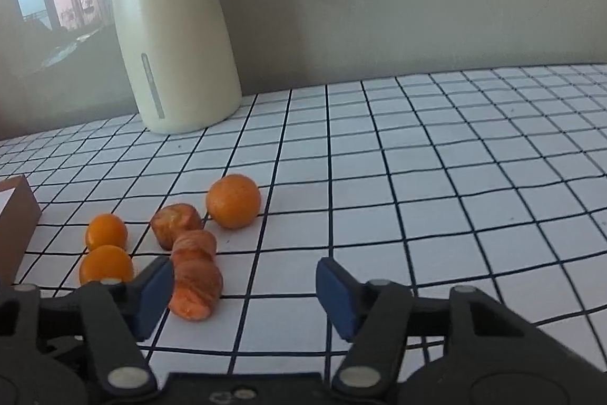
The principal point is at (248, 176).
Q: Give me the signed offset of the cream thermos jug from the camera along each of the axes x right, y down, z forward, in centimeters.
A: (-8.3, -16.9, 39.5)
